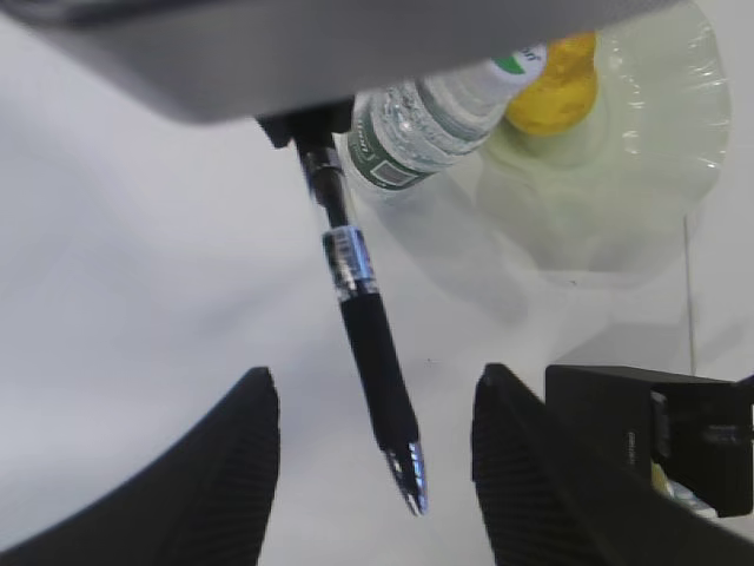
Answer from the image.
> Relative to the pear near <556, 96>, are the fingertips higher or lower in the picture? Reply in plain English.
The fingertips are lower in the picture.
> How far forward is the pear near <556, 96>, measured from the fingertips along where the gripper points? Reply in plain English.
11.3 in from the fingertips.
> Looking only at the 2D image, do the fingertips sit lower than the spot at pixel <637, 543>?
No.
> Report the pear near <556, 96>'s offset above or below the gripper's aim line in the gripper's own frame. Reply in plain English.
Estimate: 0.5 in up.
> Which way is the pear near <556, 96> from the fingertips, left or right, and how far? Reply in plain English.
4.9 in right.
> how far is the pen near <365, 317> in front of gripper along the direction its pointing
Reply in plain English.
That'd be 1.7 in.
